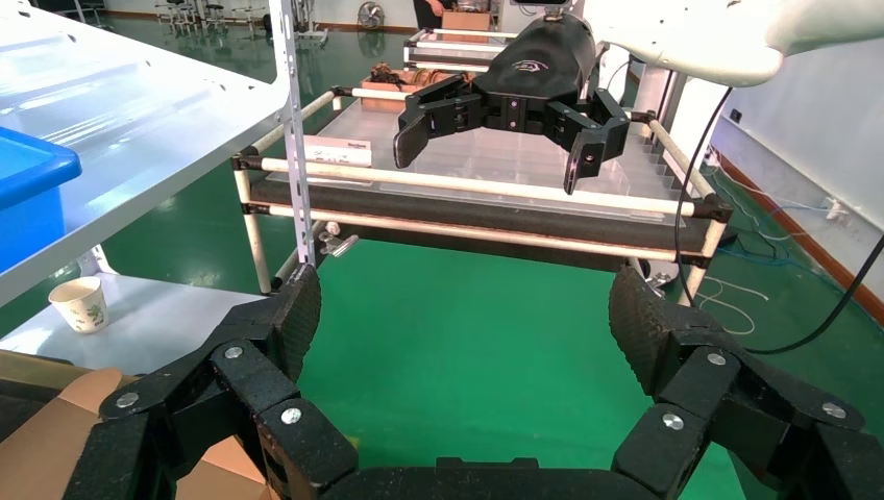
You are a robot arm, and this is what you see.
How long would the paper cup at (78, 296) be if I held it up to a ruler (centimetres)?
9 cm
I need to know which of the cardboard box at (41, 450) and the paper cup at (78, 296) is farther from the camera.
the paper cup
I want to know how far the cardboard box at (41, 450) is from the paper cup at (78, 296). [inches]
19 in
